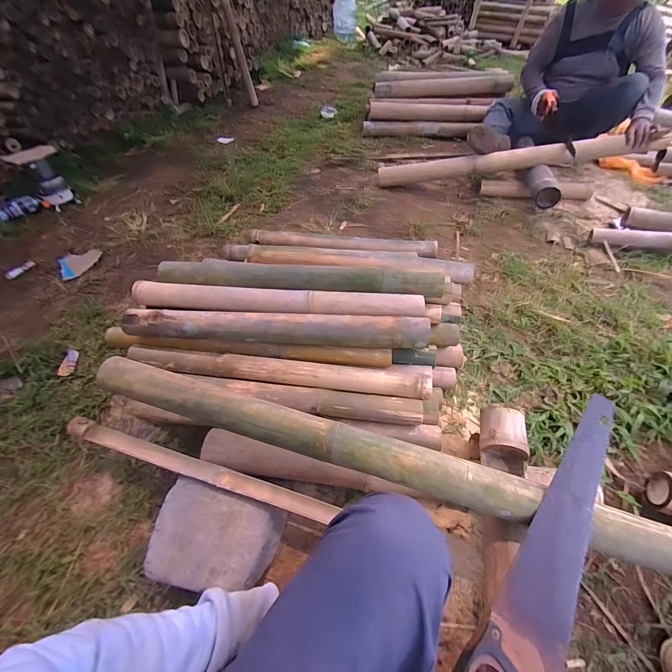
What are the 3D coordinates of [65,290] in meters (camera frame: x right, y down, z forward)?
(-0.917, -0.154, 1.144)

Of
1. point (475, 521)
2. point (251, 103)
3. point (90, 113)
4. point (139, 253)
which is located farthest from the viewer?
point (251, 103)

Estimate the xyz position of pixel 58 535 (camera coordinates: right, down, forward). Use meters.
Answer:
(-0.590, 0.424, 0.718)

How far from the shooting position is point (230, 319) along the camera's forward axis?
2.472 ft

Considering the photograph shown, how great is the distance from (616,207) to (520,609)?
1.70 metres

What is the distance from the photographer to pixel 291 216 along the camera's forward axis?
1.43m

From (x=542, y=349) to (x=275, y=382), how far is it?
82.6cm

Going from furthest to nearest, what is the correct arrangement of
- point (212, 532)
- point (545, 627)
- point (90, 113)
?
point (90, 113) → point (212, 532) → point (545, 627)

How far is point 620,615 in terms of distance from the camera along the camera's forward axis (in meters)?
0.64

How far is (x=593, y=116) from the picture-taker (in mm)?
1628

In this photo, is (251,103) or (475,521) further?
(251,103)

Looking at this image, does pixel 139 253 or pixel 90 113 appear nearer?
pixel 139 253

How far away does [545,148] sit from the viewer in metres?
1.41

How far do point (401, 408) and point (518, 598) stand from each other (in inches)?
13.60

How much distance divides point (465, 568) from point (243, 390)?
586 mm

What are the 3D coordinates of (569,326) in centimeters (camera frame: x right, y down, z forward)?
(75.2, -3.1, 108.8)

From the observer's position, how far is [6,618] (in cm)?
63.2

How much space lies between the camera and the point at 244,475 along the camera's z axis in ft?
2.24

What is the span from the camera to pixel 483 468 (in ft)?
1.88

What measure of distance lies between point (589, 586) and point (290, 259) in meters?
1.04

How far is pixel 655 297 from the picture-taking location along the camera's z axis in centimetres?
116.1

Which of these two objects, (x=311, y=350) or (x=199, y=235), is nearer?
(x=311, y=350)

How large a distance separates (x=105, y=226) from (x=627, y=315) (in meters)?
1.91
